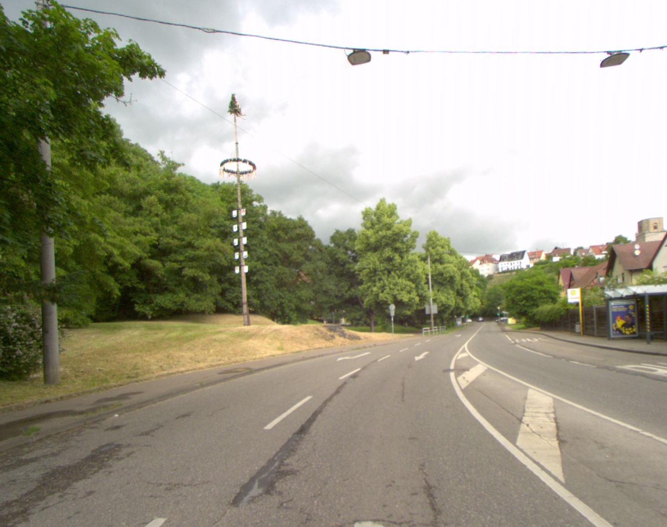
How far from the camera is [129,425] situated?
23.8 ft

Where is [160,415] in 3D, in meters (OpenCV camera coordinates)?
(-3.42, 3.01, 7.97)

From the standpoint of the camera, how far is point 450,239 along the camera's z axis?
70451mm

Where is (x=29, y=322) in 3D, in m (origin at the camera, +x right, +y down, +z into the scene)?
(-8.32, 1.69, 11.67)

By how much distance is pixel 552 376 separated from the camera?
36.8 ft

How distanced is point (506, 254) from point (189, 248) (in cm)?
2904

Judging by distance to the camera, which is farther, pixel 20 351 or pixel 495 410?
pixel 20 351

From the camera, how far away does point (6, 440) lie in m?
6.25

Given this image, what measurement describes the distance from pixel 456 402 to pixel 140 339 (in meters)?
18.5

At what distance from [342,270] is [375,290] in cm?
2101

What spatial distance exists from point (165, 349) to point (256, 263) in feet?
95.6

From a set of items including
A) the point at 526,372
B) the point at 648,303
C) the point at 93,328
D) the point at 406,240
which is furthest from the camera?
the point at 406,240

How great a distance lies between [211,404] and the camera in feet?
29.2

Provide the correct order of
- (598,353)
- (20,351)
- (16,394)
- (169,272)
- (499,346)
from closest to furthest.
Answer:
1. (16,394)
2. (20,351)
3. (598,353)
4. (499,346)
5. (169,272)

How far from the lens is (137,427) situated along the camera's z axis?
7064mm

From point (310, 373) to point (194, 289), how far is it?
3078cm

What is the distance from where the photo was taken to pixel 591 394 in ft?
27.8

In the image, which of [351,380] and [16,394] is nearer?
[16,394]

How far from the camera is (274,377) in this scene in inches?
527

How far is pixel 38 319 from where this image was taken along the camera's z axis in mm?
12181

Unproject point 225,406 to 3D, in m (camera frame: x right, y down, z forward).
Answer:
(-2.35, 3.12, 8.75)

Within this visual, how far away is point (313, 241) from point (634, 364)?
5344cm

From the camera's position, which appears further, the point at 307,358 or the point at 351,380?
the point at 307,358
